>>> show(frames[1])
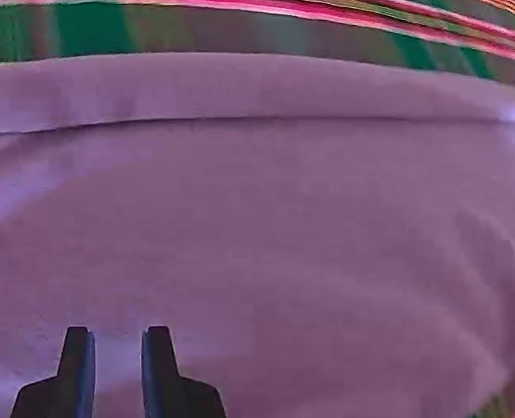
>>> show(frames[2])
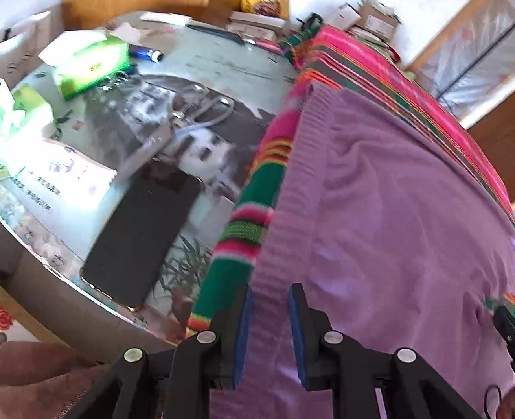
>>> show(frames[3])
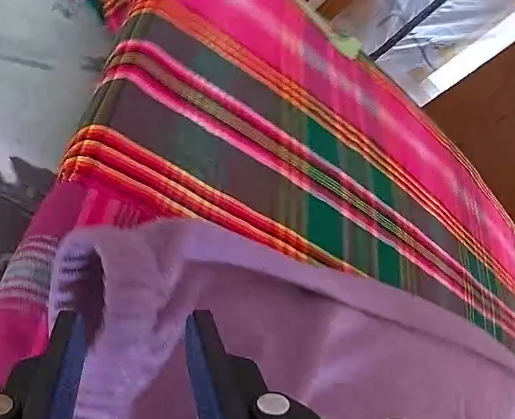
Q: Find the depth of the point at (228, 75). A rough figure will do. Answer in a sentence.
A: From the lens, the point at (228, 75) is about 29 cm away.
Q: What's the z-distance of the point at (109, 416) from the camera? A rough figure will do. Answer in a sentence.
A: From the viewpoint of this photo, the point at (109, 416) is 14 cm away.
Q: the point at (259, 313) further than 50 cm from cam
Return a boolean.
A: False
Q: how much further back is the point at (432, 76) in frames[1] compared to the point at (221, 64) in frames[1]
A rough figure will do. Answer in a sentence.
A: The front-to-back separation from the point at (221, 64) in frames[1] back to the point at (432, 76) in frames[1] is 7 cm.
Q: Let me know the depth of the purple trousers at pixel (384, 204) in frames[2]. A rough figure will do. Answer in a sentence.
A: Relative to the camera, the purple trousers at pixel (384, 204) in frames[2] sits at a depth of 18 cm.
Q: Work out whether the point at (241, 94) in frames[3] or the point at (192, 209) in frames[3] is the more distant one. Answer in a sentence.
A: Between the point at (241, 94) in frames[3] and the point at (192, 209) in frames[3], the greater distance from the camera belongs to the point at (241, 94) in frames[3].
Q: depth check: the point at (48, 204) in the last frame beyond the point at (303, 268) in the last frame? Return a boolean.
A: False
